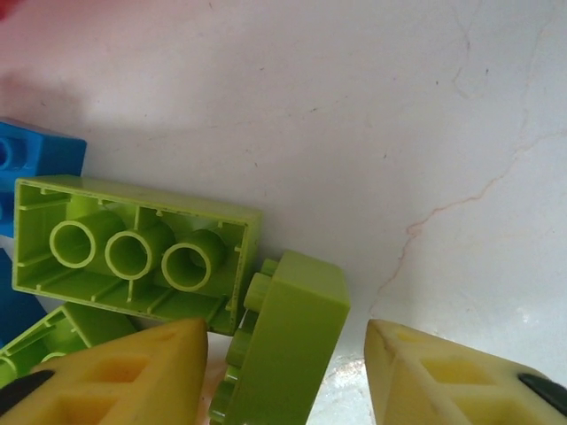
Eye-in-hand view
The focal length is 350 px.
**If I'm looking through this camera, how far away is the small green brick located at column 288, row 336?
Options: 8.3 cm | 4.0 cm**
8.3 cm

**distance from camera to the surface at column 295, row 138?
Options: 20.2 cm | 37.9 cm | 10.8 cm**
10.8 cm

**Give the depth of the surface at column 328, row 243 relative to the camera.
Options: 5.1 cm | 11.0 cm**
11.0 cm

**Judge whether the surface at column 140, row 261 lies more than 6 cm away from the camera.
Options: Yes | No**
Yes

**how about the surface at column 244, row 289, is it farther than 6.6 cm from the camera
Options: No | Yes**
Yes

